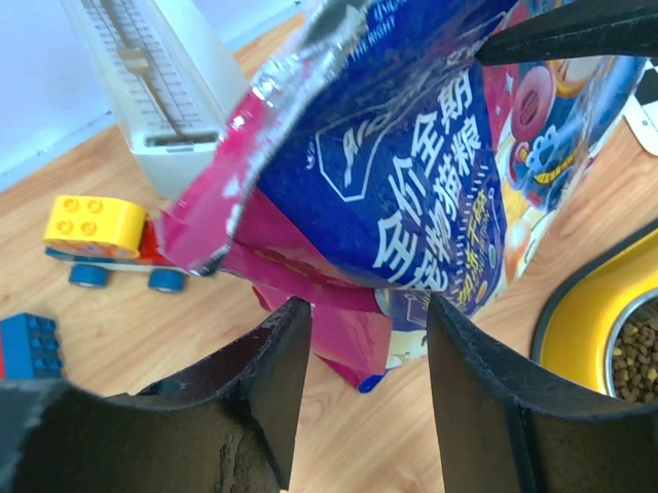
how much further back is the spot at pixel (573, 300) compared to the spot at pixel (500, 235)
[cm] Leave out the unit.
12.1
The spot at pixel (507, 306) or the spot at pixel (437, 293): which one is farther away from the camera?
spot at pixel (507, 306)
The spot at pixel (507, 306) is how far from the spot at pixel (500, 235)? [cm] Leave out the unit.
16.1
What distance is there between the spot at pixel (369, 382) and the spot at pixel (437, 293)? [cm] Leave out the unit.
20.2
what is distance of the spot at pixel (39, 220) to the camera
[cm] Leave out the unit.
41.5
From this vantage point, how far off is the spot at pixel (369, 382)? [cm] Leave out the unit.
33.5
